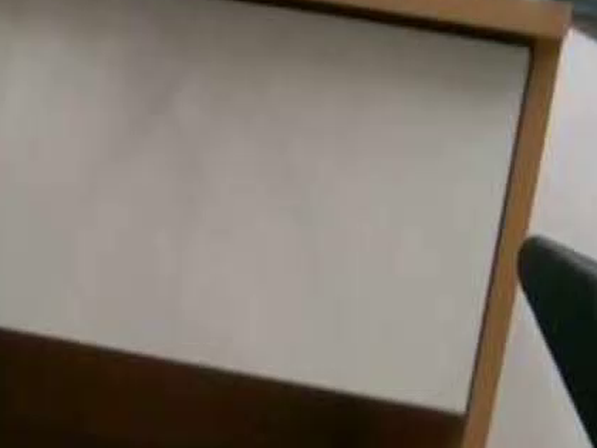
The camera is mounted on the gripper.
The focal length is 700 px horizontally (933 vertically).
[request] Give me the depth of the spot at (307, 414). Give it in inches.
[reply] 28.5 in
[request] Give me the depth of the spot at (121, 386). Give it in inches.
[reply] 27.6 in
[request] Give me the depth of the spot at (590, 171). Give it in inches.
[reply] 28.1 in
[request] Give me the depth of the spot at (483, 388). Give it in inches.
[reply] 15.3 in
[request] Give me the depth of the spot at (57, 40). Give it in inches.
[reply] 13.1 in
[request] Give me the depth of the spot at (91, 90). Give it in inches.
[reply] 13.3 in
